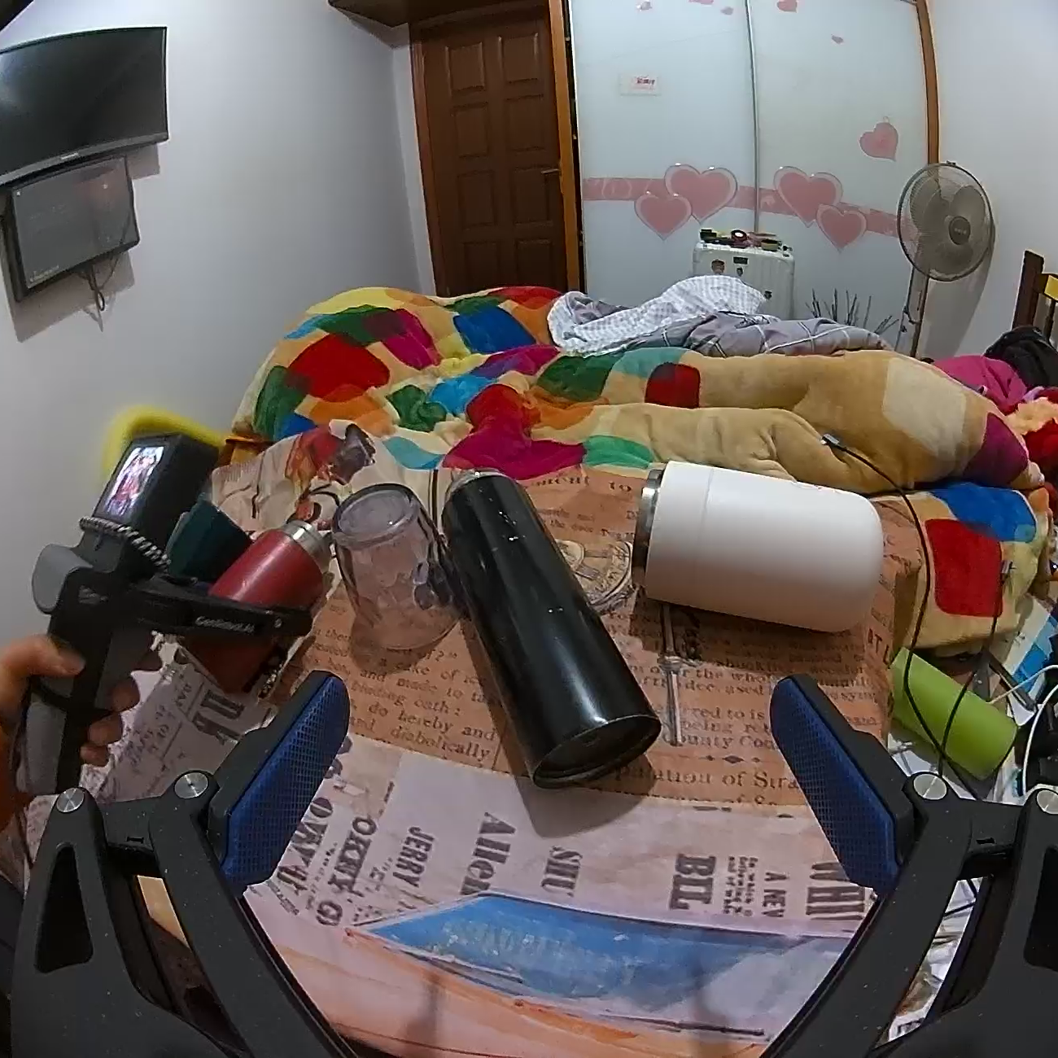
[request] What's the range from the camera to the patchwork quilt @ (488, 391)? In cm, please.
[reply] 72.5 cm
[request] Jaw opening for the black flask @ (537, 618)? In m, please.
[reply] 0.056 m
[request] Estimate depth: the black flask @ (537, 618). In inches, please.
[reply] 9.2 in
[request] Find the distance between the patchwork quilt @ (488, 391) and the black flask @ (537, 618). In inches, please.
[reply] 22.1 in
